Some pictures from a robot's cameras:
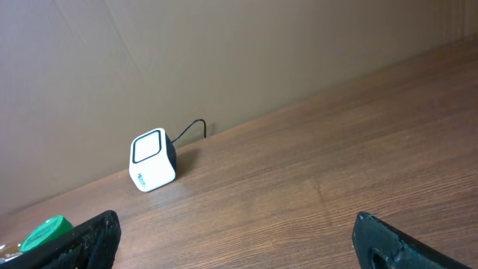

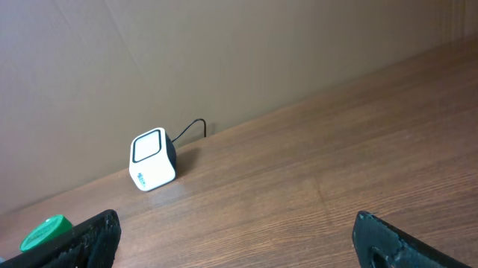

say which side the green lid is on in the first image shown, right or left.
left
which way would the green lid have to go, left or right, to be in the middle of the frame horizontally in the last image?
right
